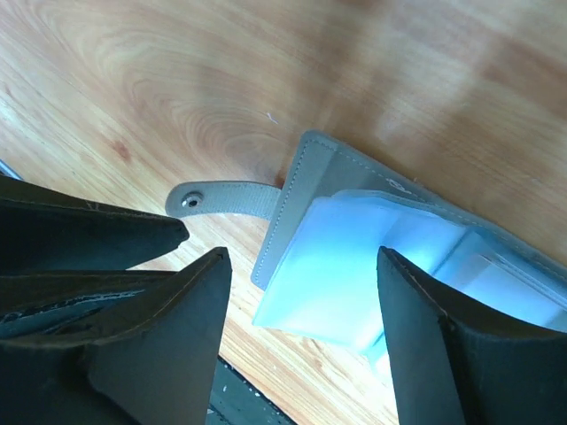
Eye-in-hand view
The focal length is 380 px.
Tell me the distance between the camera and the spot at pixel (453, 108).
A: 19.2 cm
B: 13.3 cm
B
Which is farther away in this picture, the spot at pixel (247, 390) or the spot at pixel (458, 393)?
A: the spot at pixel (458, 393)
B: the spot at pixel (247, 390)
B
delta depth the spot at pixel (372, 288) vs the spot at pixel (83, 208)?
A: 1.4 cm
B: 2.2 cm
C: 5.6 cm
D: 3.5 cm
D
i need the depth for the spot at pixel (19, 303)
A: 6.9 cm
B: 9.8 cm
B
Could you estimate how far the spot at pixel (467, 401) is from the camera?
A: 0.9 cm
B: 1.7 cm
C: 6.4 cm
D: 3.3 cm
C
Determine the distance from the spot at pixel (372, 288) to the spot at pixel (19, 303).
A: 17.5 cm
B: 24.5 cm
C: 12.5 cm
C
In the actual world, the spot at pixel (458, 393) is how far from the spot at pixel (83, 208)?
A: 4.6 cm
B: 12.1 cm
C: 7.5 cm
B
